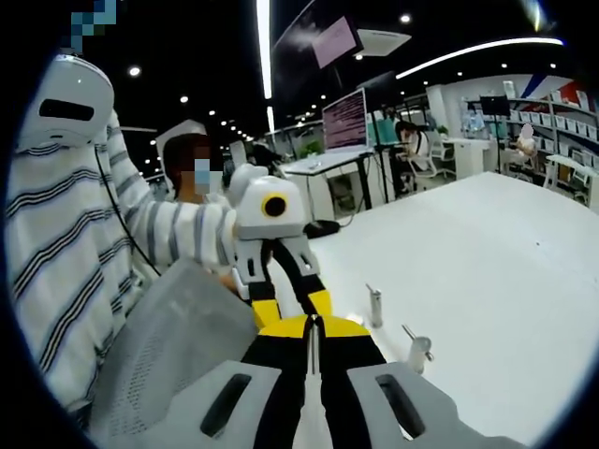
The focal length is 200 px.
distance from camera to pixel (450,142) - 255.9 centimetres
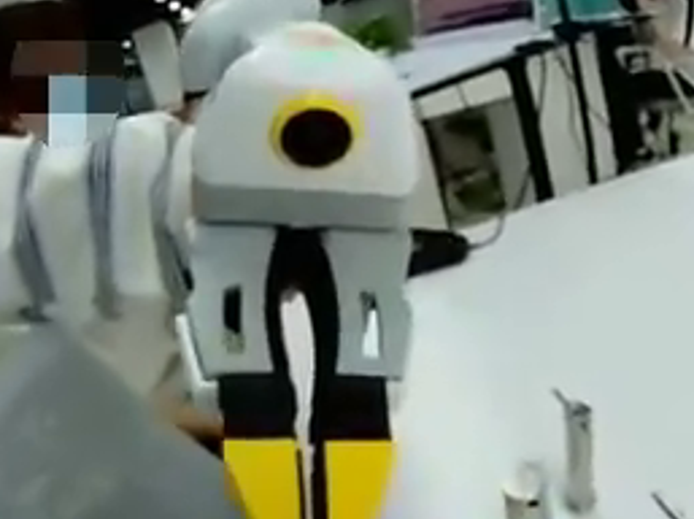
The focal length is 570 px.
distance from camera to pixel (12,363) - 25.5 centimetres
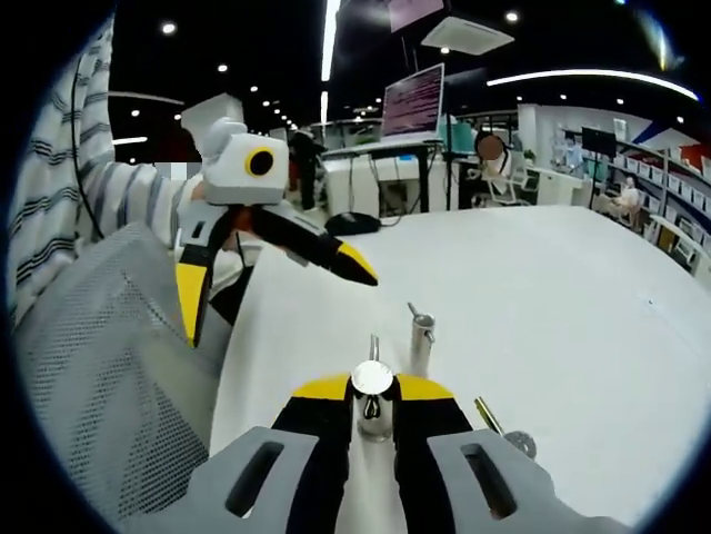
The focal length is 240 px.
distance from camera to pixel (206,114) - 284.8 centimetres
